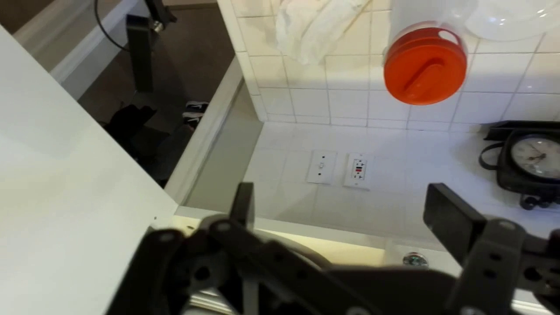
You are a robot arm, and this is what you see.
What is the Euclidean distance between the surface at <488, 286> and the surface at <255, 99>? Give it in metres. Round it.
1.0
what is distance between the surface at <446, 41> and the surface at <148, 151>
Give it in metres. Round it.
2.2
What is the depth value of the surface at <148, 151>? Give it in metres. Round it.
2.3
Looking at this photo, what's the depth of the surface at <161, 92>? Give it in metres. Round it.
2.6
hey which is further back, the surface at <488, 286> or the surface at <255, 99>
surface at <255, 99>
